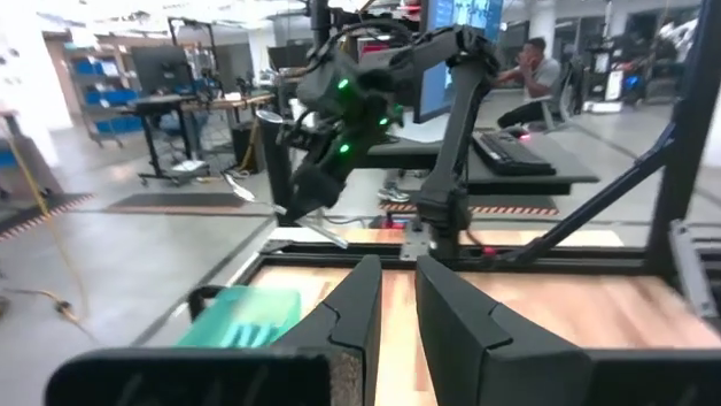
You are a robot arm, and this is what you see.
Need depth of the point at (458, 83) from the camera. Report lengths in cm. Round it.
It's 66 centimeters away.

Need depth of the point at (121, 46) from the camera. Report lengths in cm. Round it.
It's 494 centimeters away.

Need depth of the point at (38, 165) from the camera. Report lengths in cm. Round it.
It's 394 centimeters away.

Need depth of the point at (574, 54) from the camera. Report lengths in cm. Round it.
It's 500 centimeters away.

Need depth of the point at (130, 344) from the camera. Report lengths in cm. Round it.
It's 182 centimeters away.

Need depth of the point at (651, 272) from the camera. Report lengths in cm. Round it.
It's 62 centimeters away.

